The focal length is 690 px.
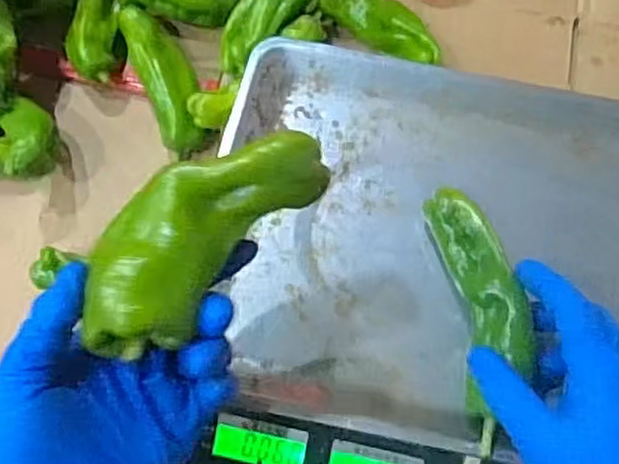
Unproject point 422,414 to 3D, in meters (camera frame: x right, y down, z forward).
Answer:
(0.065, 0.102, 0.382)

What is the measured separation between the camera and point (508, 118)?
458 mm

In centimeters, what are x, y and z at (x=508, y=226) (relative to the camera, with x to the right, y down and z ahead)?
(12.9, -0.3, 43.6)

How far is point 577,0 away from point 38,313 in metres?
0.537

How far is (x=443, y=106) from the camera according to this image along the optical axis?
0.460m

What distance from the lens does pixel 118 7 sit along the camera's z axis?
0.595 metres

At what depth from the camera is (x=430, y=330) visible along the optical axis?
405mm

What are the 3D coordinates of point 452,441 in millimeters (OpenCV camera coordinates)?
(80, 115, 374)

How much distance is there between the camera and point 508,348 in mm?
365

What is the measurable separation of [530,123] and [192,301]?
276 mm

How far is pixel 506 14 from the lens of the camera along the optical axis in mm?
612

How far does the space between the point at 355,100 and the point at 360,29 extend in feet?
0.445

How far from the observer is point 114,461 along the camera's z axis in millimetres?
309

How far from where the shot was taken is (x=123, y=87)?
1.939 feet

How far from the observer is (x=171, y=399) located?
32.3 cm
